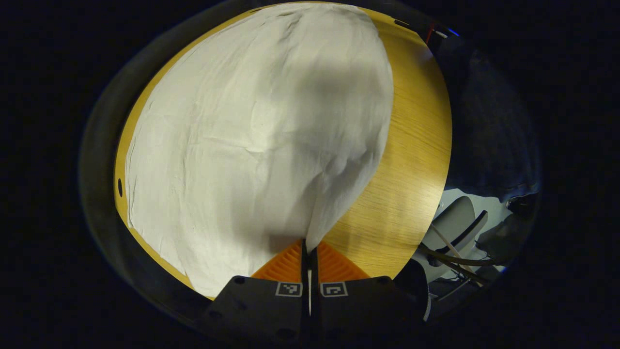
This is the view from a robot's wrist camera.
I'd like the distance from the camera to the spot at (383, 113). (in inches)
~4.8 inches.
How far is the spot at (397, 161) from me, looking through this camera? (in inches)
~5.1 inches.
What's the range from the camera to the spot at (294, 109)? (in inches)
~4.9 inches.
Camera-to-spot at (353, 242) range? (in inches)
~5.7 inches.
